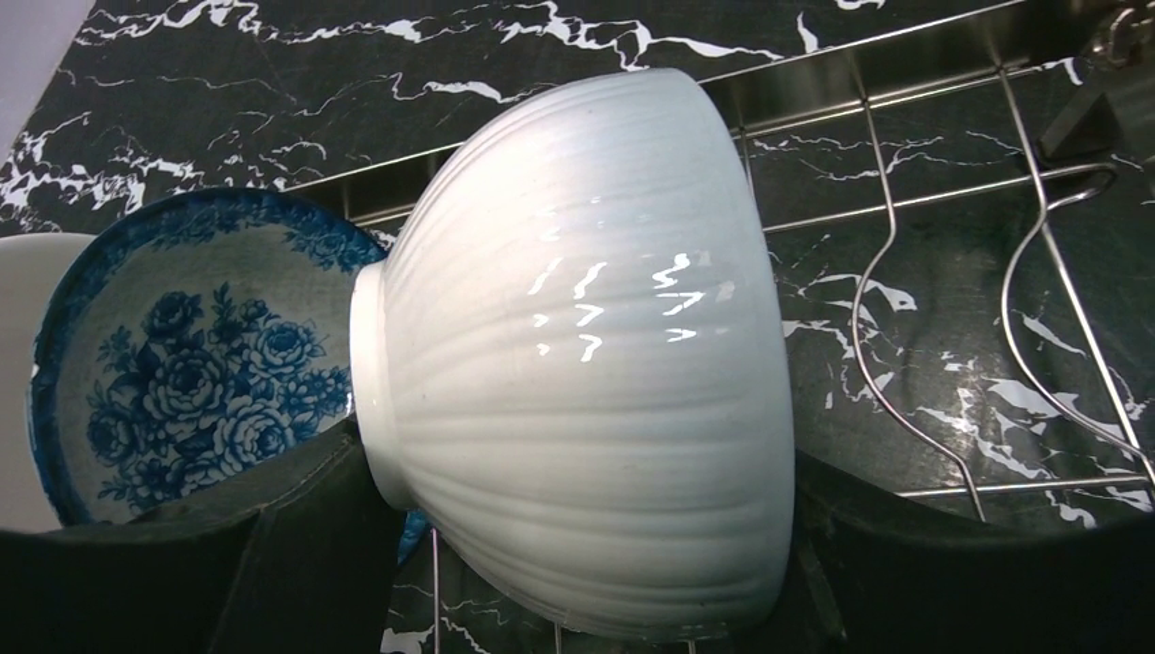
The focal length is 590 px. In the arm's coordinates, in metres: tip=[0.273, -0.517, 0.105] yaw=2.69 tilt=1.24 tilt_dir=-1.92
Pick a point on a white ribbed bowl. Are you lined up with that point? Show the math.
White ribbed bowl: at (584, 356)
Where the gripper would land if it went straight down: (557, 402)
Gap right in the picture ≈ 0.026 m
Gap up in the picture ≈ -0.012 m, ignoring height (the point only appears above the landing spot because of the viewpoint)
Picture right, in the arm's axes = (cos(yaw), sin(yaw)) = (cos(2.69), sin(2.69)) = (-0.900, 0.436)
Picture up, in the arm's axes = (-sin(yaw), cos(yaw)) = (-0.436, -0.900)
Move = gap right · picture right + gap up · picture up = 0.026 · (-0.900, 0.436) + (-0.012) · (-0.436, -0.900) = (-0.018, 0.022) m
Target = tip + move = (0.273, -0.517) + (-0.018, 0.022) = (0.255, -0.495) m
Distance to move = √((-0.018)² + 0.022²) = 0.028 m
Lined up (within 0.02 m)? 0.028 ≥ 0.02, so no
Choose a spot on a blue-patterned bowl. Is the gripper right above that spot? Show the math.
Blue-patterned bowl: at (191, 367)
Where the gripper would land if it went straight down: (557, 402)
Gap right in the picture ≈ -0.118 m
Gap up in the picture ≈ 0.017 m
Picture right, in the arm's axes = (cos(yaw), sin(yaw)) = (cos(2.69), sin(2.69)) = (-0.900, 0.436)
Picture up, in the arm's axes = (-sin(yaw), cos(yaw)) = (-0.436, -0.900)
Move = gap right · picture right + gap up · picture up = -0.118 · (-0.900, 0.436) + 0.017 · (-0.436, -0.900) = (0.099, -0.067) m
Target = tip + move = (0.273, -0.517) + (0.099, -0.067) = (0.372, -0.584) m
Distance to move = √(0.099² + (-0.067)²) = 0.120 m
Lined up (within 0.02 m)? 0.120 ≥ 0.02, so no
